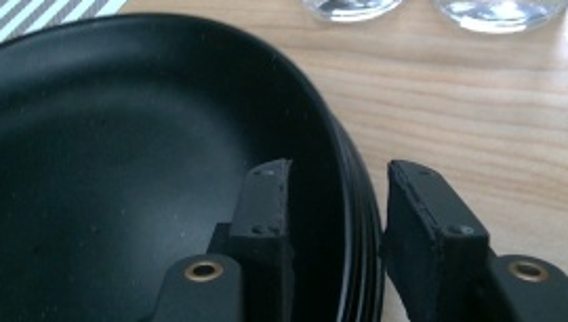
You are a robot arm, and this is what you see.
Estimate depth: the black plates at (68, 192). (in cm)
18.8 centimeters
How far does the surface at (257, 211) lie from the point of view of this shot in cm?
8.0 centimeters
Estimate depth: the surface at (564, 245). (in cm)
14.4 centimeters
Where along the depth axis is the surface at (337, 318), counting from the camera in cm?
8.4 centimeters
